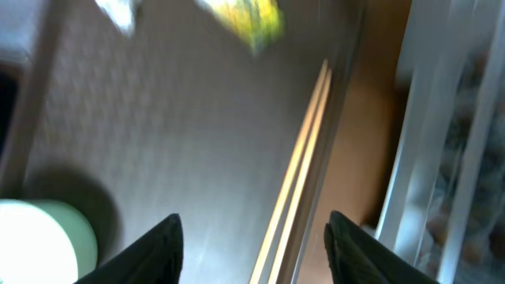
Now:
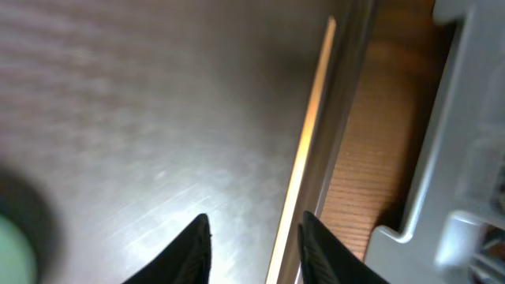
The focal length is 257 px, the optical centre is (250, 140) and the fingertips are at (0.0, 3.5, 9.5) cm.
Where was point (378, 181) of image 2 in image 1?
[360, 191]
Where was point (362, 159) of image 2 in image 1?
[348, 173]
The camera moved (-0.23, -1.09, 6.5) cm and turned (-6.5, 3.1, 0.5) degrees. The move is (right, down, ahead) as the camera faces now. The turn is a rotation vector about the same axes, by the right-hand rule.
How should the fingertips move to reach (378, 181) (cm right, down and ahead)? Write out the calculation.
Same point in image 1: (360, 191)
Lens distortion: small
With the camera's turn undone = (360, 191) rotated by (6.5, -3.1, -0.5) degrees = (343, 160)
Disparity in x = 343 - 378 = -35 px
Pixels from centre = 343 - 250 = 93 px
Depth = (focal length * move right - pixels from centre * move ahead) / disparity = (257 * (-0.23) - 93 * 6.5) / (-35) = (-59.11 - 604.5) / (-35) = -663.61 / (-35) = 19.0 cm
Right of the camera = (x - centre x) * depth / focal length = (378 - 250) * 19.0 / 257 = 9.5 cm
Down from the camera = (y - centre y) * depth / focal length = (181 - 140) * 19.0 / 257 = 3.0 cm
Offset = (right, down, depth) - fingertips = (9.5, 3.0, 19.0) - (0.0, 3.5, 9.5) = (9.5, -0.5, 9.5) cm
Between the fingers? no
